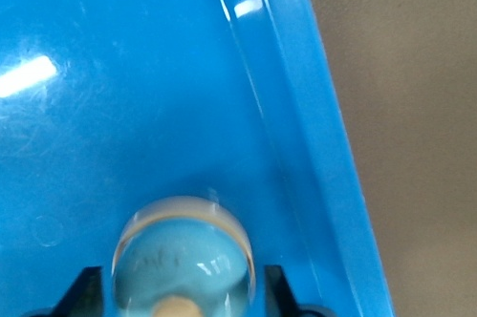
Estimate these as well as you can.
From the lens, the bell seen at (183, 272) is about 13.9 cm away.
The tool-frame vertical offset from the gripper line to the bell seen at (183, 272) comes out to 1.5 cm up.
